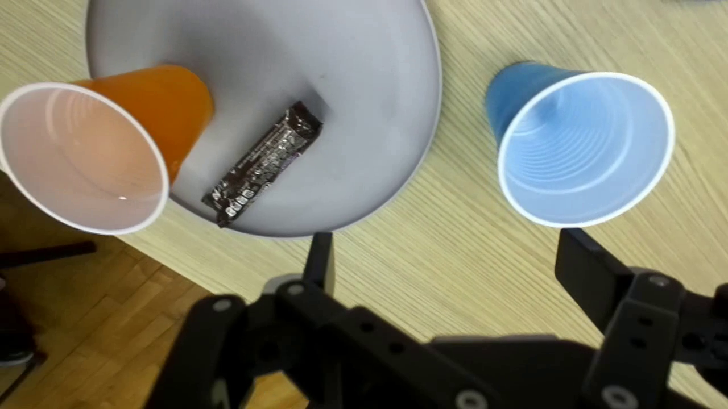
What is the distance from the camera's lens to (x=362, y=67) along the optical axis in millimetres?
317

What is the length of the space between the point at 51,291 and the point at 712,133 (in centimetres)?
177.7

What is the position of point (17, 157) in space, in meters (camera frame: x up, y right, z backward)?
(0.024, -0.197, -0.234)

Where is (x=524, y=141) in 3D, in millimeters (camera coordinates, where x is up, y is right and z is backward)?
(47, 125, -332)

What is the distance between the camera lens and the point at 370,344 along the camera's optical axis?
0.275 feet

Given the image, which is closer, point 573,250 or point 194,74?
point 573,250

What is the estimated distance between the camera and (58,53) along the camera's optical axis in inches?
12.51

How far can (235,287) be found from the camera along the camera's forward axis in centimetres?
43.3

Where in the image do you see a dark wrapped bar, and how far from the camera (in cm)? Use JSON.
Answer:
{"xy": [264, 165], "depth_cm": 32.9}

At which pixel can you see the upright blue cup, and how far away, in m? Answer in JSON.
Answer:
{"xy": [586, 147], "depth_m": 0.284}

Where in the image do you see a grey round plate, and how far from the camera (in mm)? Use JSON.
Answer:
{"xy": [364, 125], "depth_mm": 339}

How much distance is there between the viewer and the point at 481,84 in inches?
12.83

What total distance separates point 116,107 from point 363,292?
0.29 m

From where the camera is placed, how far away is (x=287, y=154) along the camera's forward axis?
325 millimetres

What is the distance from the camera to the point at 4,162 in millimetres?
229

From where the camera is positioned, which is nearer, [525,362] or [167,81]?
[525,362]

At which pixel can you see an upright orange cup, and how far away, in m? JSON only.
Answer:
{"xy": [171, 108], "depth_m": 0.262}

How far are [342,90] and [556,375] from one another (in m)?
0.28

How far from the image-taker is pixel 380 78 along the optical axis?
1.049 feet

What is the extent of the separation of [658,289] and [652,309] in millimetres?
17

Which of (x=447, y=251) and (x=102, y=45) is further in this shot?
(x=447, y=251)
